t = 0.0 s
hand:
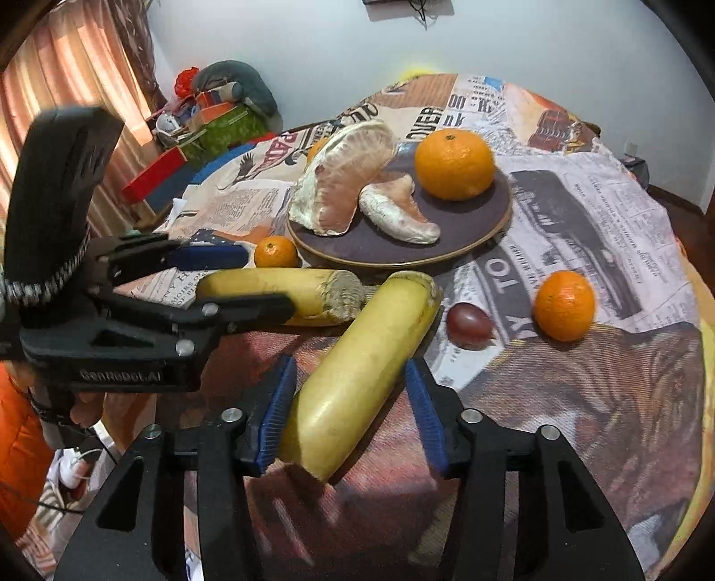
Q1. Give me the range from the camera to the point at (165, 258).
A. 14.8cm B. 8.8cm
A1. A.

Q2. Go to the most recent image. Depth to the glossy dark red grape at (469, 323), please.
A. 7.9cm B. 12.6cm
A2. B.

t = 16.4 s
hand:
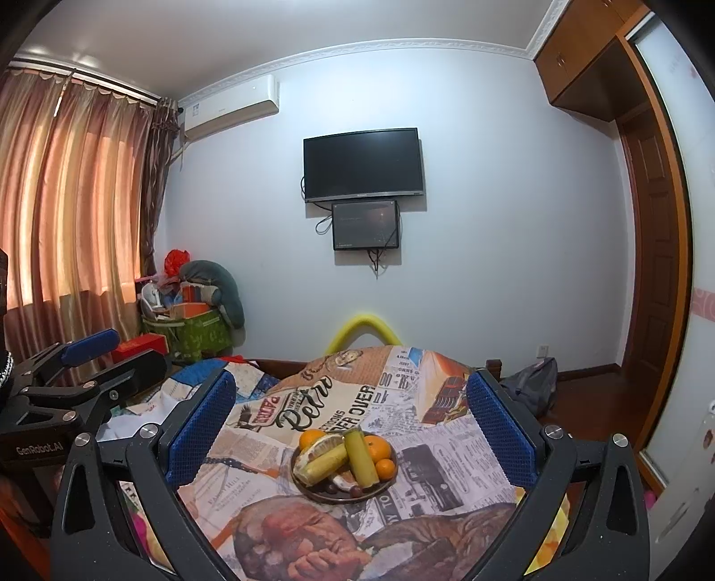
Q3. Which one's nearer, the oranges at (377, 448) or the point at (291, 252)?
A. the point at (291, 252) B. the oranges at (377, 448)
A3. B.

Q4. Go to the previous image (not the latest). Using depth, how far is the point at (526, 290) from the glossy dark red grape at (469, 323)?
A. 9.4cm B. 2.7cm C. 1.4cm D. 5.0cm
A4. D.

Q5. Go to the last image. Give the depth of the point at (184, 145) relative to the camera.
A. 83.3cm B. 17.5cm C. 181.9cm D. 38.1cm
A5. C.

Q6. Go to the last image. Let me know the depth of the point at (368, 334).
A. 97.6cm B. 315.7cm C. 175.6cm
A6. C.

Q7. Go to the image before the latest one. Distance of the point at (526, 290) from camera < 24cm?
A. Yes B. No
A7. A.

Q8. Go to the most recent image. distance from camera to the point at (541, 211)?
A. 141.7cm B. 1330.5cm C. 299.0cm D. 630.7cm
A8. A.

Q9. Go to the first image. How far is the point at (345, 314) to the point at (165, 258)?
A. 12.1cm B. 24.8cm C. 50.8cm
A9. A.

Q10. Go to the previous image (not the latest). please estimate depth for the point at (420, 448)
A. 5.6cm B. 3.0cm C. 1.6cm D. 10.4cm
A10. D.

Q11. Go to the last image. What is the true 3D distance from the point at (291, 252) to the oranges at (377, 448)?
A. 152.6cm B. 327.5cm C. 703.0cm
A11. A.

